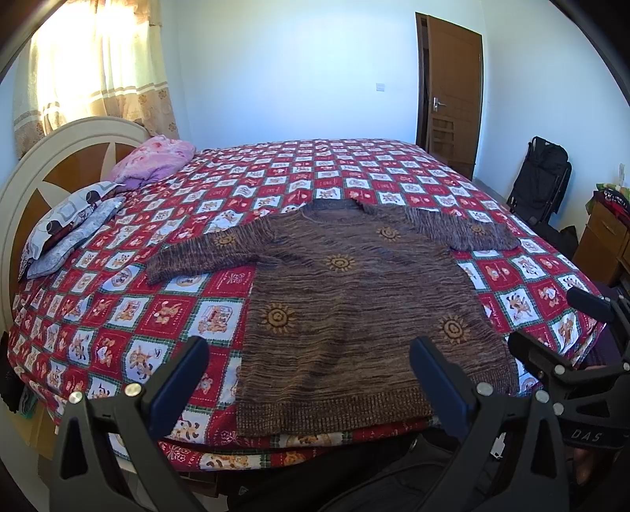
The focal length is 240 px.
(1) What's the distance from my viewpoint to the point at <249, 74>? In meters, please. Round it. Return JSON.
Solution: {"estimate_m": 1.77}
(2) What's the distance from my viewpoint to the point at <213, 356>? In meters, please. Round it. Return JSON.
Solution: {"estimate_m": 0.31}
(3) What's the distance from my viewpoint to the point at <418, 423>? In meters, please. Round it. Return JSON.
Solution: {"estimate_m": 0.22}
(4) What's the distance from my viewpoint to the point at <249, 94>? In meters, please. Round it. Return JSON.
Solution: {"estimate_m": 1.91}
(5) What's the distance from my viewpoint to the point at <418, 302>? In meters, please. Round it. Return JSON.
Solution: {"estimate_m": 0.36}
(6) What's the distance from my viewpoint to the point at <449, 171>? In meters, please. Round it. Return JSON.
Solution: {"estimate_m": 0.90}
